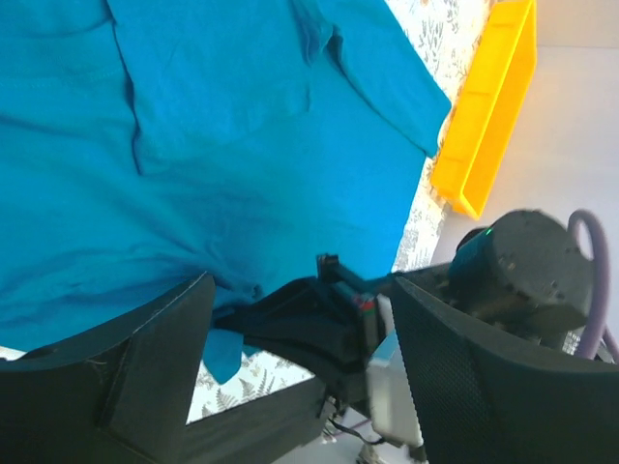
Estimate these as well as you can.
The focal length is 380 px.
(1) How far do I need to slide sideways to line up with the teal cloth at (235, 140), in mm? Reply in plain English.
Solution: Measured sideways from the fingers, the position of the teal cloth is 50 millimeters left.
(2) Question for the scene: gripper goes 400 millimeters ahead in its facing direction — is the teal cloth still beyond it? True or false?
Solution: false
